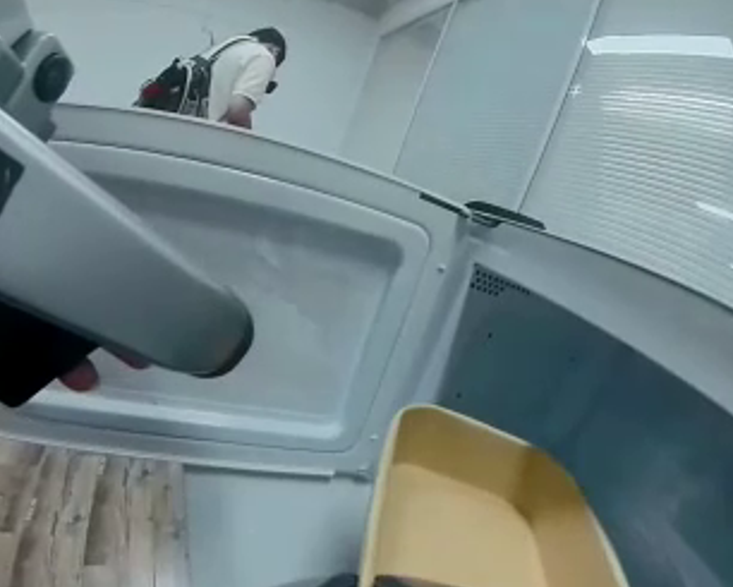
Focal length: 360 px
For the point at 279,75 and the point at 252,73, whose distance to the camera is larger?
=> point at 279,75
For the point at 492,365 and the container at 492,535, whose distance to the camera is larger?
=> point at 492,365
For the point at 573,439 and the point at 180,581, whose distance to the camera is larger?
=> point at 573,439
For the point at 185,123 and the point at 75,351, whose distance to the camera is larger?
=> point at 185,123
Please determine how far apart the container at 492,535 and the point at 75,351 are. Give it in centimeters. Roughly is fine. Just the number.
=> 20
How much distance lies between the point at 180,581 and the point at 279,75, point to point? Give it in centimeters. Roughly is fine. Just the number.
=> 327
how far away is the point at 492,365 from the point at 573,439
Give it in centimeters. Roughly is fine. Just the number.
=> 18
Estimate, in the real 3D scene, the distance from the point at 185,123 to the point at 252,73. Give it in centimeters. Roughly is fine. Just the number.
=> 136
